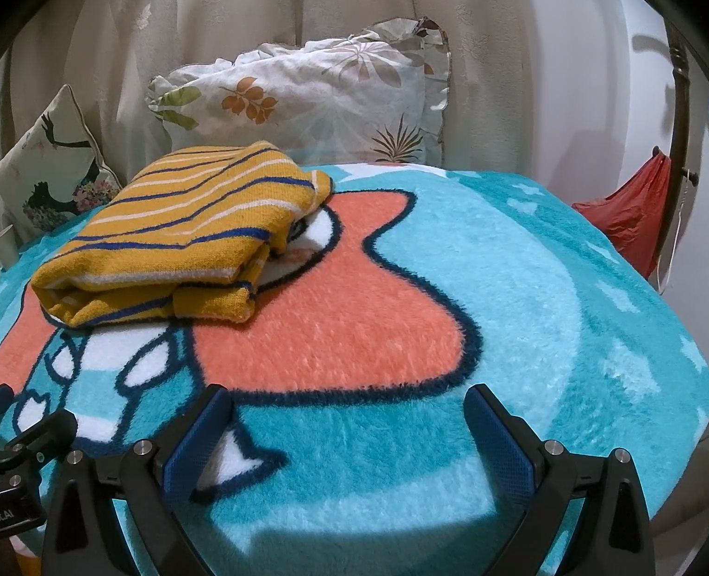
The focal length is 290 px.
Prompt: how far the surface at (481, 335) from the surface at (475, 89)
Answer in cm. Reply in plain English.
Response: About 44.0 centimeters apart.

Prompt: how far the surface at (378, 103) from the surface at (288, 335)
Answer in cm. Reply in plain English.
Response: About 36.9 centimeters apart.

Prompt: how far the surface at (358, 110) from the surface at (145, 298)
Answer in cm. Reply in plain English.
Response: About 36.7 centimeters apart.

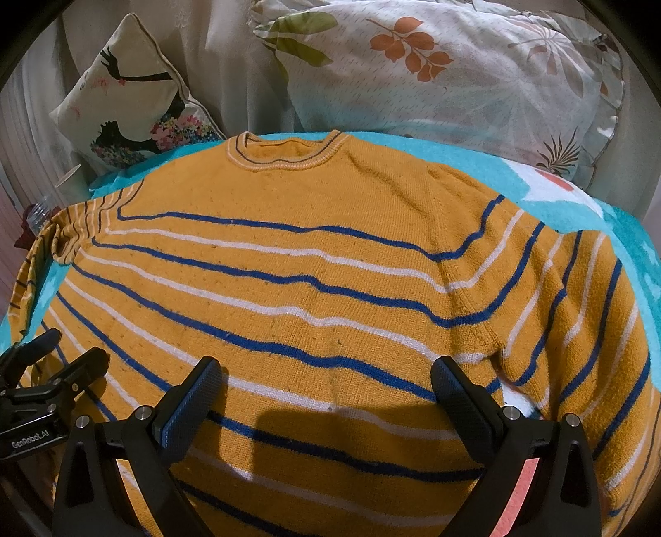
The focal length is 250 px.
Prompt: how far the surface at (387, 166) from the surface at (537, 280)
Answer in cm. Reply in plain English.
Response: About 14.7 centimeters apart.

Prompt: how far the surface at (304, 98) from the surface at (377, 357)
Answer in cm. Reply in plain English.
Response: About 31.5 centimeters apart.

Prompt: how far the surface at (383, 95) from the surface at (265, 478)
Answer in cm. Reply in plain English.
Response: About 33.8 centimeters apart.

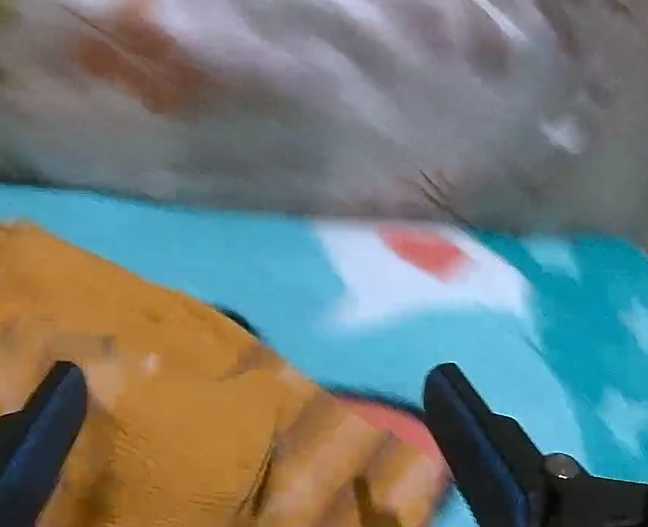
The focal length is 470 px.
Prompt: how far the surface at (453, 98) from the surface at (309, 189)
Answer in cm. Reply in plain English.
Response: About 12.4 centimeters apart.

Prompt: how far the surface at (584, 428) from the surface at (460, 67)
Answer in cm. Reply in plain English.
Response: About 24.0 centimeters apart.

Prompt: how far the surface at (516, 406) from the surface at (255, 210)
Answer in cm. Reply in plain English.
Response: About 21.8 centimeters apart.

